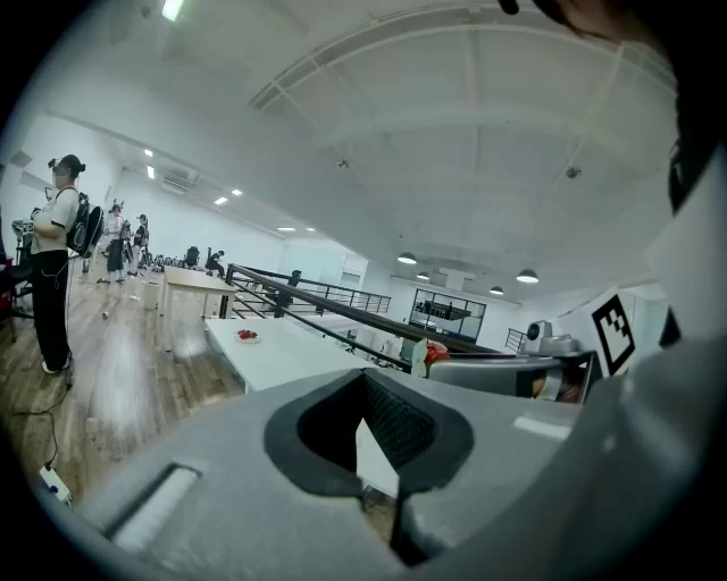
Input: Please determine how far apart the surface at (284, 157) and the surface at (454, 259) are. Report lengths in feet.
Output: ~22 ft
Input: What's the z-distance of the surface at (520, 260) from the camera (feet)?
Output: ~15 ft
Input: Tell me the distance from the camera to the surface at (426, 217). Report lengths in feet.
Output: ~15 ft
Input: Need depth of the surface at (226, 346) from the camera. Report lengths in feet.
Output: ~2 ft
Input: distance camera the surface at (454, 259)
Report lengths in feet.
Output: ~21 ft
Input: the surface at (284, 157) or the surface at (312, 209) nearer to camera
Output: the surface at (284, 157)
Input: Check: the surface at (498, 319) nearer than 36 ft to camera?
Output: yep
